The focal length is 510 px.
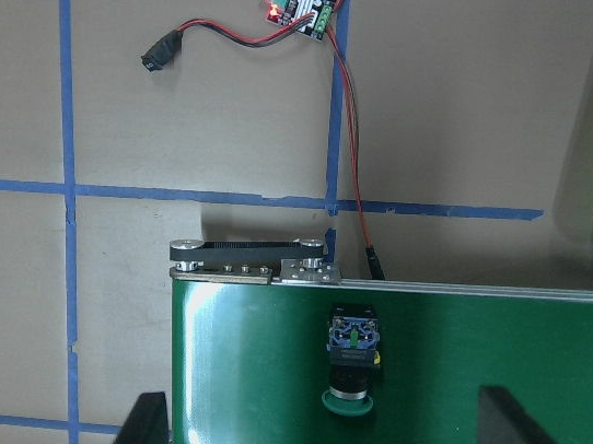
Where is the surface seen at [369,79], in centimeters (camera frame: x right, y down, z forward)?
(6.2, -12.2, 43.6)

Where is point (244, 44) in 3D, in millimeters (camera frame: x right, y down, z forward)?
(-44, -152, 431)

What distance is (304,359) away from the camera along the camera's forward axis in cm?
40.4

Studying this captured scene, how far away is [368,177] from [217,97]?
15.0cm

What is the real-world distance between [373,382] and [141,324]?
0.223 m

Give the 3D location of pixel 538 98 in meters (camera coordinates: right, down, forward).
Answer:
(0.205, -0.104, 0.435)

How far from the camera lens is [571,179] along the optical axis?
0.446 metres

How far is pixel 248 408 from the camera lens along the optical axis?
0.411 metres

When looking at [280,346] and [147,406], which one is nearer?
[147,406]

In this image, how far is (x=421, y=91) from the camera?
43.7 cm

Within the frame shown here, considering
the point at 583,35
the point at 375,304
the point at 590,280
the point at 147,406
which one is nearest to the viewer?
the point at 147,406

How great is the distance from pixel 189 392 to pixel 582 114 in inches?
15.81

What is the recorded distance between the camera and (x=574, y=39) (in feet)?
1.399

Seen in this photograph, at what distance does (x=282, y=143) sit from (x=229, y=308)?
15.2 cm

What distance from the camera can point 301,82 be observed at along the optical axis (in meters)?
0.438

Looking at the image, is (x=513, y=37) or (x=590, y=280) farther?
(x=590, y=280)

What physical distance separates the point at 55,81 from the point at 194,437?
33.0 cm

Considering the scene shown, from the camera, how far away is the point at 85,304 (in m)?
0.478

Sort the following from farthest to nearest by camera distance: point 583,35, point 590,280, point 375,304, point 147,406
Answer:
point 590,280 > point 583,35 > point 375,304 > point 147,406

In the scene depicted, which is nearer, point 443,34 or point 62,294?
point 443,34

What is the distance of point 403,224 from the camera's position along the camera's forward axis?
0.457 m

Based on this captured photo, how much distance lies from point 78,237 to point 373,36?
32.1 cm

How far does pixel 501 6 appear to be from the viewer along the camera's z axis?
423 mm
